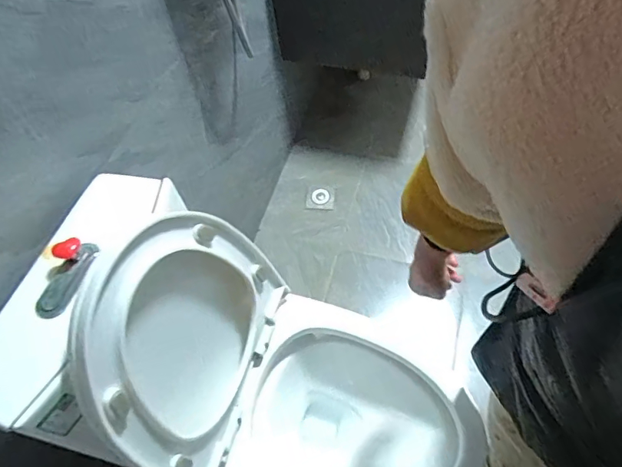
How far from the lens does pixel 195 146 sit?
1032 millimetres

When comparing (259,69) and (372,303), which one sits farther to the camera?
(372,303)

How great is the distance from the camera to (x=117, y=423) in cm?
57.7

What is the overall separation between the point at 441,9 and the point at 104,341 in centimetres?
50.9

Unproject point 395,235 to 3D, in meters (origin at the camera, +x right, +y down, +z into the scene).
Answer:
(0.274, 0.004, 1.501)

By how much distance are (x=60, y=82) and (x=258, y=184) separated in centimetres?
81.2

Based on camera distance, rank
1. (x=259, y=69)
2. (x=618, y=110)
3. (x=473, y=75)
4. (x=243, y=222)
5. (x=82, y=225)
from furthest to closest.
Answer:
(x=243, y=222) → (x=259, y=69) → (x=82, y=225) → (x=473, y=75) → (x=618, y=110)

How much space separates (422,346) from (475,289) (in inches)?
8.42

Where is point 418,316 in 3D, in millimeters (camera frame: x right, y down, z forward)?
(311, 236, 1365)

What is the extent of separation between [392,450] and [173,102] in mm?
810

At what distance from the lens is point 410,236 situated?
149.7cm

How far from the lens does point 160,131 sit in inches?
35.26

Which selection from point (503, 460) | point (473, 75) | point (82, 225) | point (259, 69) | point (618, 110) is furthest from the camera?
point (259, 69)

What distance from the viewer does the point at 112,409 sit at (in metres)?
0.561

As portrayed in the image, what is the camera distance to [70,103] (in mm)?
662

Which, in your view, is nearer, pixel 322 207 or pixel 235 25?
pixel 235 25

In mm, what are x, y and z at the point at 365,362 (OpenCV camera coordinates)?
(111, 257, 955)

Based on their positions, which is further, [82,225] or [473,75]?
[82,225]

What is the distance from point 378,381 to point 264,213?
0.760 m

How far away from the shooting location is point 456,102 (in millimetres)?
214

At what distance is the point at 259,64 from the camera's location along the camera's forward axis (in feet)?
4.070

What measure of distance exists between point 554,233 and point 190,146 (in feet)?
2.914

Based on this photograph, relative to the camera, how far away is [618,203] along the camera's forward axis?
21.2 cm
